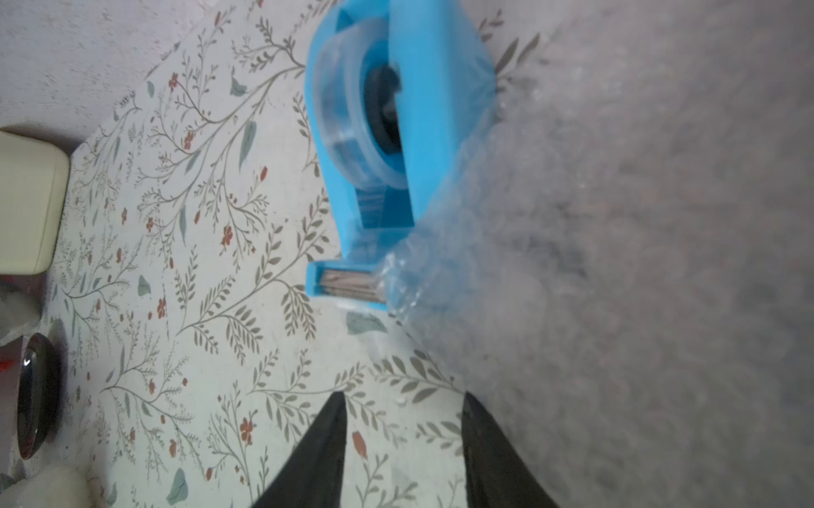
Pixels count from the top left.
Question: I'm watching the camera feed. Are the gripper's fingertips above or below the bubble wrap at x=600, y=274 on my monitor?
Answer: below

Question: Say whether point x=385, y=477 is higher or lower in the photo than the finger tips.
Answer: lower

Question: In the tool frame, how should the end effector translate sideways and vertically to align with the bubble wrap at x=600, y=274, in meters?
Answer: right: 0.058 and up: 0.044

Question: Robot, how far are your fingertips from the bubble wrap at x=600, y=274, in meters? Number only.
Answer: 0.073

